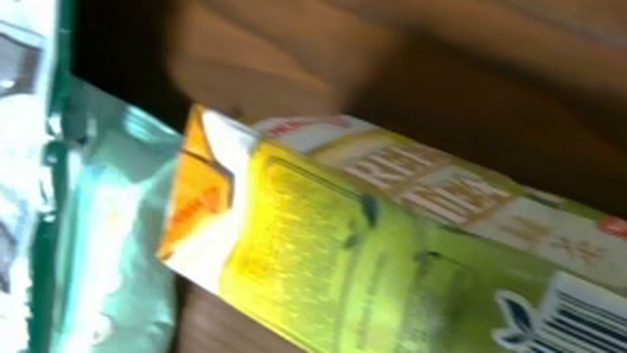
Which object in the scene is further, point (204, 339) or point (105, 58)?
point (105, 58)

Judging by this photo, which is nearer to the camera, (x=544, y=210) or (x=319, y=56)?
(x=544, y=210)

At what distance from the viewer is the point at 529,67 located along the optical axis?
0.163m

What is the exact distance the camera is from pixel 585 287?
10.2 cm

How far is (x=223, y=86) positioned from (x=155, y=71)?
0.108 ft

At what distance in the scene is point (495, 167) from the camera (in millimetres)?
169

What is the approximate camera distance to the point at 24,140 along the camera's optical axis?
0.232 m

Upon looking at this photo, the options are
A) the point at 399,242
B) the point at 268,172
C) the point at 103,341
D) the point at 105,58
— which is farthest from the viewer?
the point at 105,58

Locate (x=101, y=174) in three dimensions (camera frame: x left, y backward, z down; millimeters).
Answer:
(63, -224, 0)

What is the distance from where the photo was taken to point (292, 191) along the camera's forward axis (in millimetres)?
139

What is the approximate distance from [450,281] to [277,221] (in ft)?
0.133

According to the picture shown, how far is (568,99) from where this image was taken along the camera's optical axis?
0.515ft

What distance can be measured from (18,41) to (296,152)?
0.404 feet

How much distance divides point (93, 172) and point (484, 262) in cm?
14.8

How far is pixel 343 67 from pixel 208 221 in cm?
6.8

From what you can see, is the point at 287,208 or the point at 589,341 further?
the point at 287,208

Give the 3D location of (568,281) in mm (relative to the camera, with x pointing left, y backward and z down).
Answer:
(-40, -104, 16)

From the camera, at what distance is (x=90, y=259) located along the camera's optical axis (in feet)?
0.750

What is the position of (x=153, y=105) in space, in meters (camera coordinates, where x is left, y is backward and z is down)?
(0.053, -0.251, -0.023)

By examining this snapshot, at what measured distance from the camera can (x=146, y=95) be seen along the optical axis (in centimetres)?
25.4

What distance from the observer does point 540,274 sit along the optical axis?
0.351ft

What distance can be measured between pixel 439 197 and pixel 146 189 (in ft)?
0.366

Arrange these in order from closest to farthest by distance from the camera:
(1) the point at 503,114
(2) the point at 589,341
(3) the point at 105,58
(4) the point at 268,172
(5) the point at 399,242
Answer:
(2) the point at 589,341
(5) the point at 399,242
(4) the point at 268,172
(1) the point at 503,114
(3) the point at 105,58
